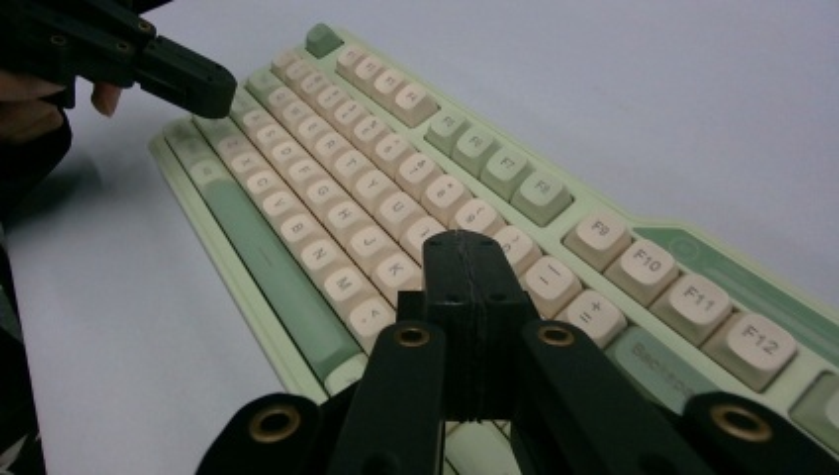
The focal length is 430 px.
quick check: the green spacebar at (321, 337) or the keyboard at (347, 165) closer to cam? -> The green spacebar
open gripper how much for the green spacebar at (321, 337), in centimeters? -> 1.6 cm
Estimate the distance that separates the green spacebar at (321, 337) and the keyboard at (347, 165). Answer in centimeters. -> 8.5 cm
